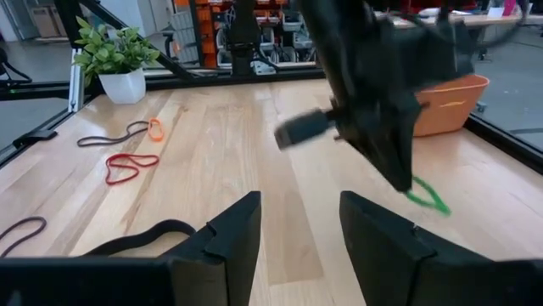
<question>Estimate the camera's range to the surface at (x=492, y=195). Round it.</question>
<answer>31 cm</answer>
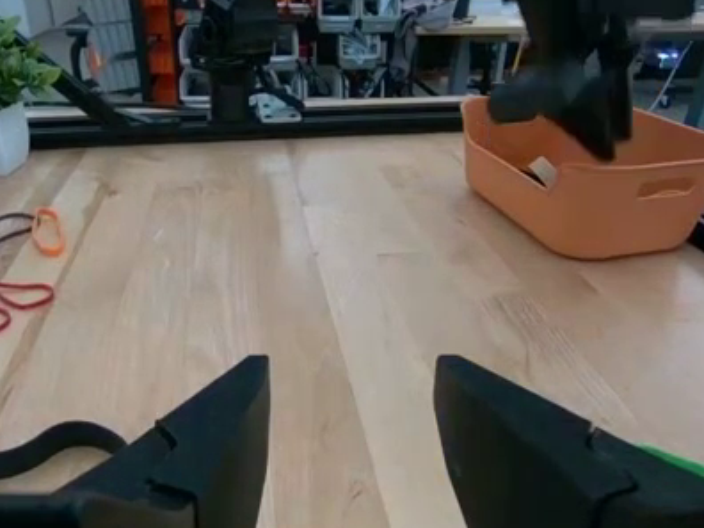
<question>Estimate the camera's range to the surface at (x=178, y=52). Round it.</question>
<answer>225 cm</answer>
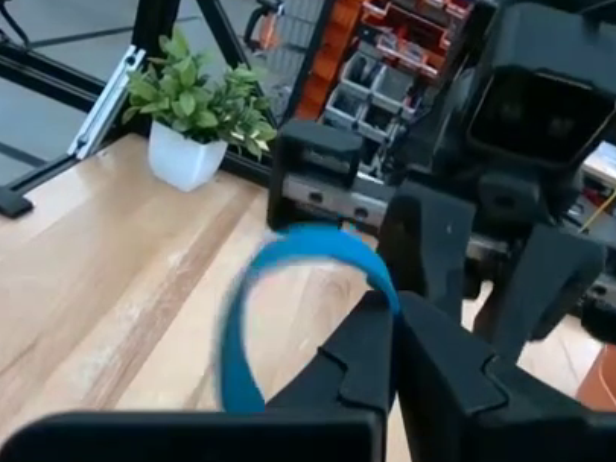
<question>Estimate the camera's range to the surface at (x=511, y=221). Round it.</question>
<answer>19 cm</answer>
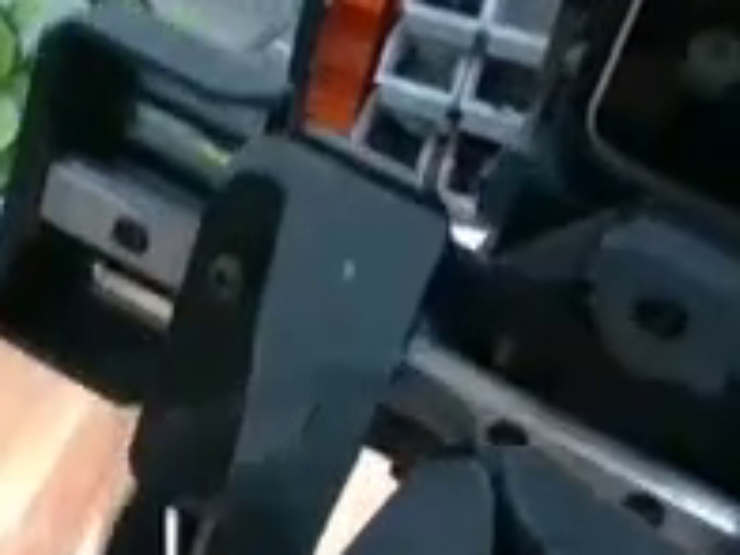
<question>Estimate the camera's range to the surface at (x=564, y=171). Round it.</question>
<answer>17 cm</answer>
